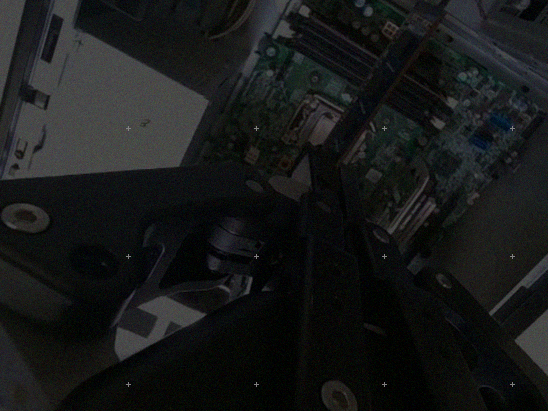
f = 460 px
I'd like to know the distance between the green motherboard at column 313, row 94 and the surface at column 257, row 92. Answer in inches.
1.9 inches
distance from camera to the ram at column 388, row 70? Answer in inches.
6.2 inches
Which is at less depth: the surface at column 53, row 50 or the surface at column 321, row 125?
The surface at column 53, row 50
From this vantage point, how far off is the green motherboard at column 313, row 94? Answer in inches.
15.8 inches
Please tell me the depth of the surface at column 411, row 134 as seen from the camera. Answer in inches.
16.1 inches
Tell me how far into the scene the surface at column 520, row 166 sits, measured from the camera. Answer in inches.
15.4 inches
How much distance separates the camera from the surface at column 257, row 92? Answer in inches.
16.0 inches
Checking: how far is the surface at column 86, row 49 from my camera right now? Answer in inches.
10.3 inches
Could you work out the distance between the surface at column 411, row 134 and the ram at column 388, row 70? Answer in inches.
10.5 inches
